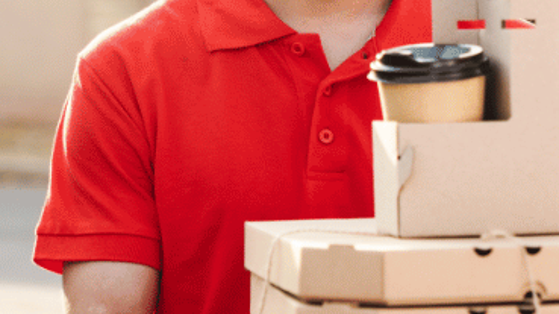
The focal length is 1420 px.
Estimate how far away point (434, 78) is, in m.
2.109
